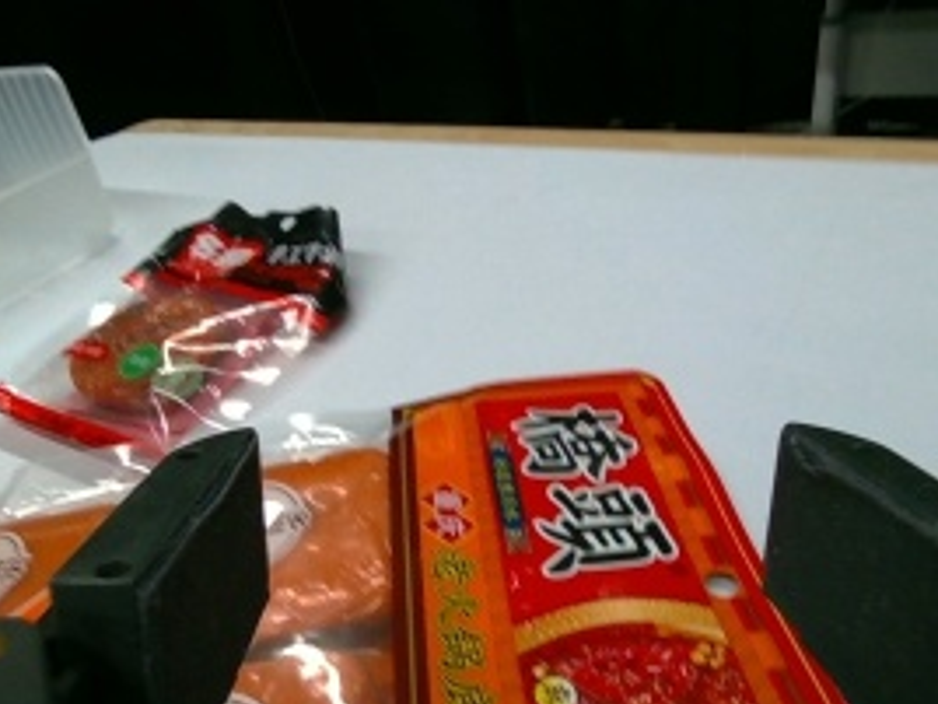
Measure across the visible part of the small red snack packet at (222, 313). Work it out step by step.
True size ≈ 14.5 cm
Endpoints: (72, 439), (338, 218)
Size in the image = √((338 - 72)² + (439 - 218)²) = 346 px
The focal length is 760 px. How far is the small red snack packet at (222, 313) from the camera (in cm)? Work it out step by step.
Depth = focal length × true size / size in the image = 760 × 14.5 / 346 = 31.8 cm
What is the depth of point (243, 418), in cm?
27.8
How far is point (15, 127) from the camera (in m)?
0.457
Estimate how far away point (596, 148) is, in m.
0.454
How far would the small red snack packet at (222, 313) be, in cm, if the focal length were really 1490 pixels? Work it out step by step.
Depth = focal length × true size / size in the image = 1490 × 14.5 / 346 = 62.4 cm
